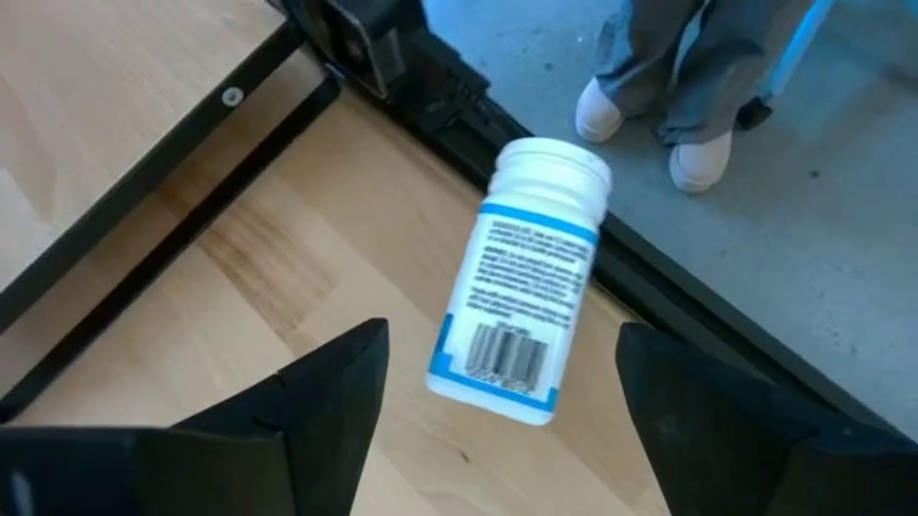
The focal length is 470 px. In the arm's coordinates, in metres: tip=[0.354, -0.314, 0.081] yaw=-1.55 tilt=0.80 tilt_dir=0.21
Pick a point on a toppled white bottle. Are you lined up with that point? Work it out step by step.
Toppled white bottle: at (524, 281)
Where the gripper would land if it went straight down: (516, 365)
Gap right in the image: about 0.004 m
Gap up in the image: about 0.024 m
Image right, in the arm's axes = (cos(yaw), sin(yaw)) = (cos(-1.55), sin(-1.55)) = (0.021, -1.000)
Image up, in the arm's axes = (-sin(yaw), cos(yaw)) = (1.000, 0.021)
Move = gap right * image right + gap up * image up = 0.004 * (0.021, -1.000) + 0.024 * (1.000, 0.021) = (0.024, -0.003) m
Goal = tip + move = (0.354, -0.314) + (0.024, -0.003) = (0.378, -0.317) m
Length of the move = sqrt(0.024^2 + (-0.003)^2) = 0.024 m
Lined up (within 0.02 m)? 0.024 >= 0.02, so no
